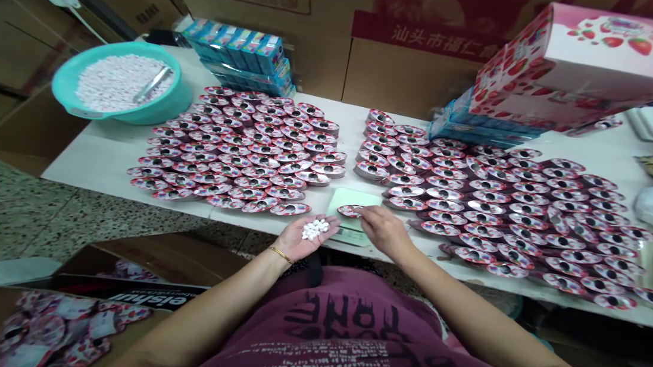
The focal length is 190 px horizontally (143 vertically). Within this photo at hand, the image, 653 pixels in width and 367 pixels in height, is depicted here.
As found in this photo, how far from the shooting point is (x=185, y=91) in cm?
56.4

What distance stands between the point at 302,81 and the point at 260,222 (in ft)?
1.83

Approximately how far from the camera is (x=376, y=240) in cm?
30.7

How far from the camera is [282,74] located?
49.5 cm

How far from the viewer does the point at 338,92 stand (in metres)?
0.57

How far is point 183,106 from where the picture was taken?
0.59 meters

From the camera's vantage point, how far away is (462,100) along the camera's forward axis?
0.41 m

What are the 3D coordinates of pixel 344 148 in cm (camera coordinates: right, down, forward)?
(5.7, -14.5, 57.7)

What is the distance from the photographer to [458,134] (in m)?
0.49

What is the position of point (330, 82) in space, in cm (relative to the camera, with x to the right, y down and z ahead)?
(1.3, -39.5, 53.9)

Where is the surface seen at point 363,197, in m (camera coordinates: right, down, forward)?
(0.098, 0.047, 0.490)

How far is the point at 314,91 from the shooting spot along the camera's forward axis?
58.9 cm

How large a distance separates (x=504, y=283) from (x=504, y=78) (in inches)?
24.08

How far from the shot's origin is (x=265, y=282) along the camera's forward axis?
0.29 meters

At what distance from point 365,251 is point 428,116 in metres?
0.54

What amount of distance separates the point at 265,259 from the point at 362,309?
6.64 inches

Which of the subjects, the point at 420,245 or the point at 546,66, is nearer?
the point at 546,66

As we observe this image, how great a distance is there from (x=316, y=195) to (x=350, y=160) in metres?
0.17

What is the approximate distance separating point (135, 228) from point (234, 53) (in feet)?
5.03
